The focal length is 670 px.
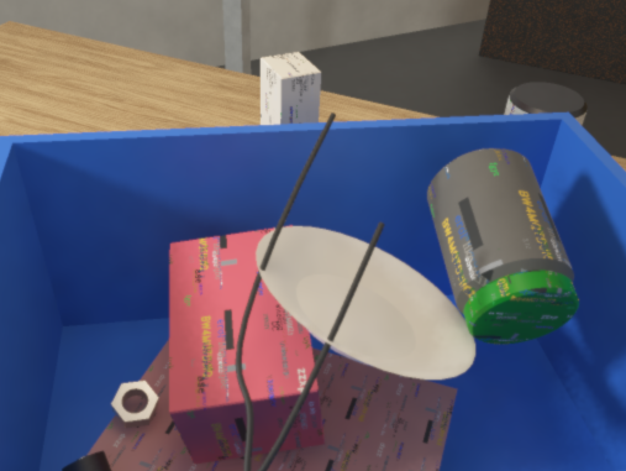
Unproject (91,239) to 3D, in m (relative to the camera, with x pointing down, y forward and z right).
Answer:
(0.003, 0.491, -0.162)

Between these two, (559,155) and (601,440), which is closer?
(601,440)

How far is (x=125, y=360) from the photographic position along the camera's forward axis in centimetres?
51.1

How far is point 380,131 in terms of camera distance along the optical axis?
1.564 ft

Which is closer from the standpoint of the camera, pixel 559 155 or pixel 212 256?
pixel 212 256

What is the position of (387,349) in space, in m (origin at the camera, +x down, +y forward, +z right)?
(0.066, 0.388, 0.043)

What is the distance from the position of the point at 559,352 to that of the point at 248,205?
0.262 metres

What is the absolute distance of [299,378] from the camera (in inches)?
14.67

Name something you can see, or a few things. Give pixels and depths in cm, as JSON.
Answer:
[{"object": "plate", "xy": [379, 309], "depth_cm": 42.6}, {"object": "jar", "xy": [501, 247], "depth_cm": 39.2}]

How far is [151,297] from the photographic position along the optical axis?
1.750 feet

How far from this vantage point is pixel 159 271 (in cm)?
51.9

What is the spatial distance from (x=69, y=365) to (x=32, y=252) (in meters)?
0.097

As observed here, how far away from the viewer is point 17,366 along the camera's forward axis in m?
0.405

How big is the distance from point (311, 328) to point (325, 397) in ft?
0.437

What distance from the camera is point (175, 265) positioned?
43.7cm

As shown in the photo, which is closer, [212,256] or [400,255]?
[212,256]

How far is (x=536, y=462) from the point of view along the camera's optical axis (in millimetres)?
455

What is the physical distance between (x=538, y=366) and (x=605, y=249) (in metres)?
0.122
